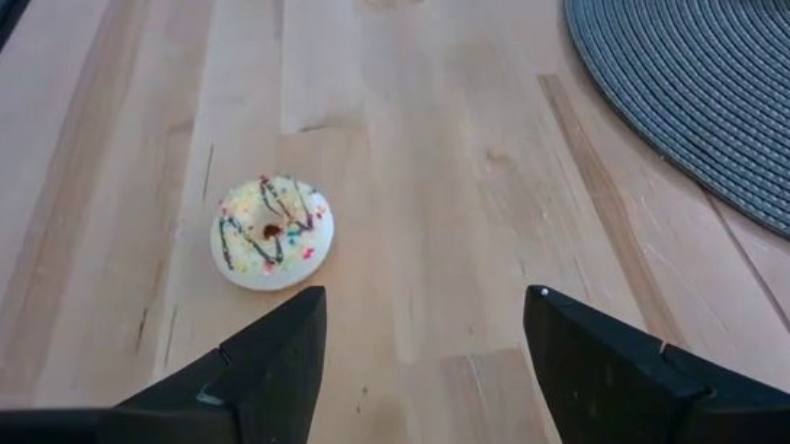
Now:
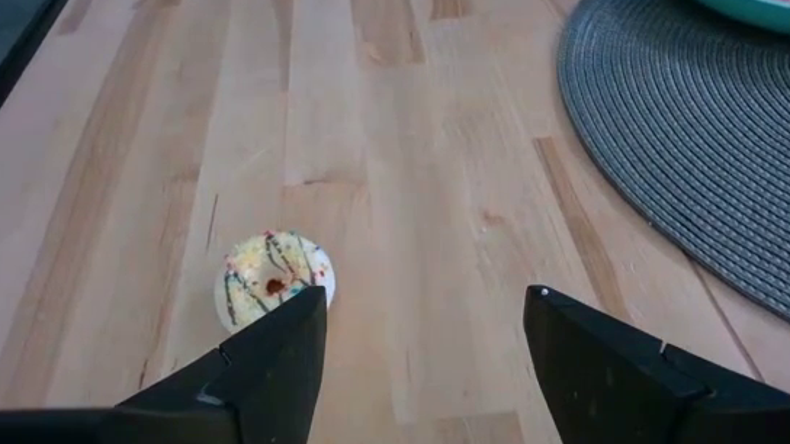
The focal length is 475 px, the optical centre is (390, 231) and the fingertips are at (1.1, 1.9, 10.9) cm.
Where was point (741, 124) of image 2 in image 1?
[762, 51]
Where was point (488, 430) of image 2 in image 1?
[493, 367]
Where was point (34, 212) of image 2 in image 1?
[29, 169]
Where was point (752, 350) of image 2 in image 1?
[772, 282]
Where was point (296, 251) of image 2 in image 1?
[292, 195]
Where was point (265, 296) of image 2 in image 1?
[261, 240]
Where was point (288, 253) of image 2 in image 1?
[284, 197]
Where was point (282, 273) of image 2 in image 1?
[278, 217]
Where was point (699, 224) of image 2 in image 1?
[715, 155]
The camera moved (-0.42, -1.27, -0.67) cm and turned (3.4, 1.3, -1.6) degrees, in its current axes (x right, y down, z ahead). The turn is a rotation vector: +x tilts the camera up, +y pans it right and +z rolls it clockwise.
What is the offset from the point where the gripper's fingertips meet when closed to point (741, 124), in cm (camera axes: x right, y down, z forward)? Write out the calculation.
Same point in image 1: (762, 51)
Lens distortion: small
Without the rotation = (762, 51) rotated by (-3.4, -1.3, 1.6) degrees = (742, 95)
Parallax in y = 95 - 124 = -29 px
Pixels from centre = 95 - 231 = -136 px
Depth = (focal length * move down - pixels from centre * move ahead) / parallax = (475 * (-1.27) - (-136) * (-0.67)) / (-29) = (-603.25 - 91.12) / (-29) = -694.37 / (-29) = 23.9 cm
Right of the camera: about 17.9 cm
Down from the camera: about -5.5 cm
From the fingertips = (right, down, depth) - fingertips = (17.9, -5.5, 23.9) - (1.1, 1.9, 10.9) = (16.8, -7.4, 13.0) cm
If I closed now, would that point be between the fingertips? no
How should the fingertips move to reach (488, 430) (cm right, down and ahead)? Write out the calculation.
Same point in image 1: (493, 367)
Lens distortion: small
Without the rotation = (493, 367) rotated by (-3.4, -1.3, 1.6) degrees = (479, 400)
Parallax in y = 400 - 430 = -30 px
Pixels from centre = 400 - 231 = 169 px
Depth = (focal length * move down - pixels from centre * move ahead) / parallax = (475 * (-1.27) - 169 * (-0.67)) / (-30) = (-603.25 - (-113.23)) / (-30) = -490.02 / (-30) = 16.3 cm
Right of the camera = (x - centre x) * depth / focal length = (488 - 390) * 16.3 / 475 = 3.4 cm
Down from the camera = (y - centre y) * depth / focal length = (430 - 231) * 16.3 / 475 = 6.8 cm
From the fingertips = (right, down, depth) - fingertips = (3.4, 6.8, 16.3) - (1.1, 1.9, 10.9) = (2.3, 4.9, 5.4) cm
If I closed now, would that point be between the fingertips? no
